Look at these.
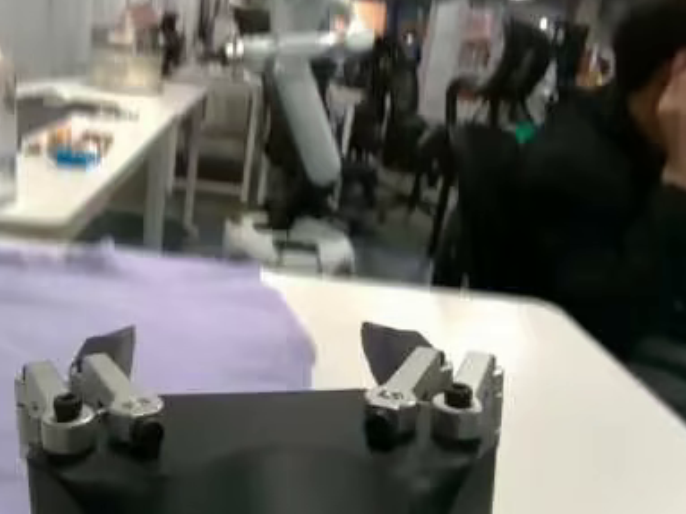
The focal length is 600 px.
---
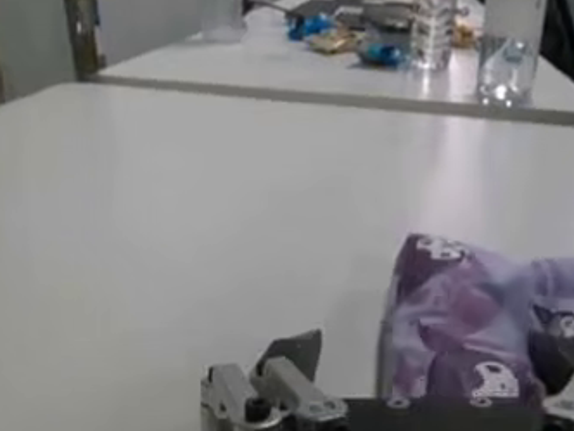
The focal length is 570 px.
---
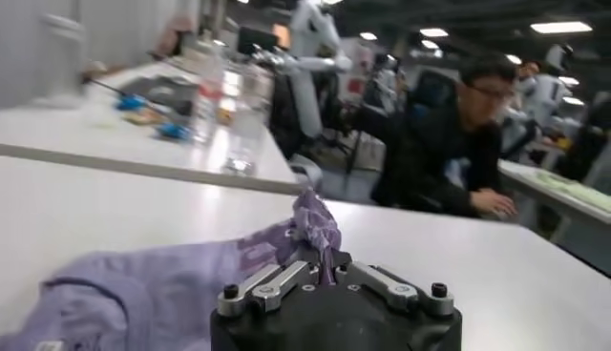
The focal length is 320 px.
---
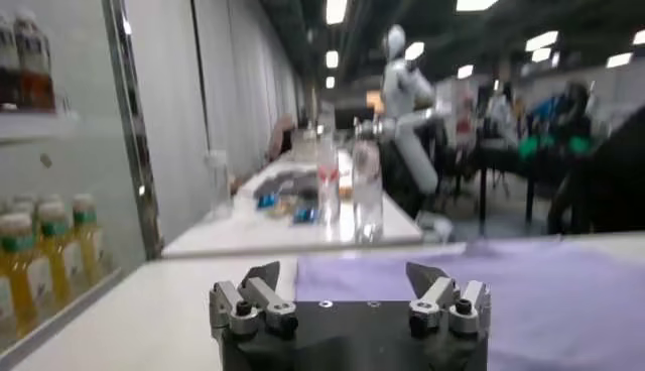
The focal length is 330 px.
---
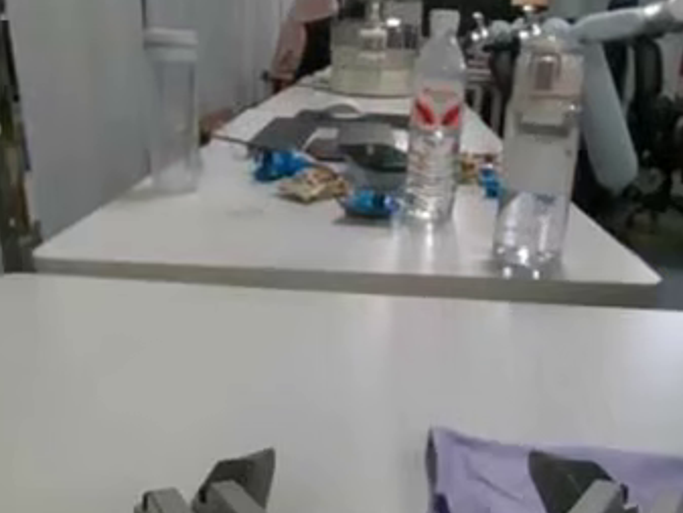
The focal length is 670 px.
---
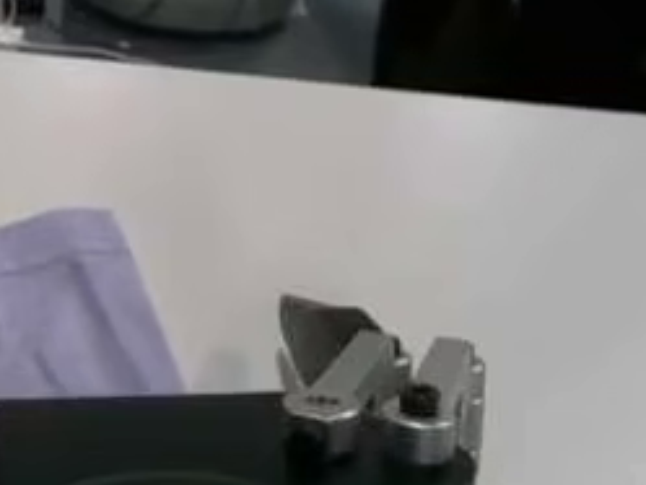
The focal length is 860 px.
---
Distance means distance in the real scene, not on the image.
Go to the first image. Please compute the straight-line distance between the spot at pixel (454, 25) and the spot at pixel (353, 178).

2.12m

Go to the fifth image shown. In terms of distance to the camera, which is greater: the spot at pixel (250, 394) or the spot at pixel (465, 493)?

The spot at pixel (250, 394)

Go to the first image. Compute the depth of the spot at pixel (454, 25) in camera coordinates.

5.18m

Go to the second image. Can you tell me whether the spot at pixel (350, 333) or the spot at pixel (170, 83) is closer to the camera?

The spot at pixel (350, 333)

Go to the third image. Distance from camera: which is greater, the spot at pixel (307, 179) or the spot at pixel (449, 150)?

The spot at pixel (307, 179)

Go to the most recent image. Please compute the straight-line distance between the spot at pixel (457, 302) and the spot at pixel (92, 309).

0.11m

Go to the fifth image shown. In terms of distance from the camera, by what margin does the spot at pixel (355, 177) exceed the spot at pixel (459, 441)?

0.59m

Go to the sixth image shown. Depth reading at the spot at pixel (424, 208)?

0.30m

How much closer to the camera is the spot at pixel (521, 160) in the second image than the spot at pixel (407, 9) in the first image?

5.82m

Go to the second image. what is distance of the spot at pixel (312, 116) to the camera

0.54m

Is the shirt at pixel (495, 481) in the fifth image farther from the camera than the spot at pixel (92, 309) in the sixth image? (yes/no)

Yes

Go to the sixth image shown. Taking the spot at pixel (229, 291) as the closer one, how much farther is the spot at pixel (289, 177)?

0.05m

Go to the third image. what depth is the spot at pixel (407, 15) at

6.04m

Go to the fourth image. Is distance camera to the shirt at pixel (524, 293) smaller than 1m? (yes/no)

Yes

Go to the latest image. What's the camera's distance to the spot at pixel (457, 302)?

0.27m

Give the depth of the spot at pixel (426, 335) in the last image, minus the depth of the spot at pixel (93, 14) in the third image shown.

-2.37m

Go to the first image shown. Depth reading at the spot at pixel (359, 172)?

3.87m

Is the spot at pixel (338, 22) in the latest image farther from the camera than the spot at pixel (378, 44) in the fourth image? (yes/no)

No

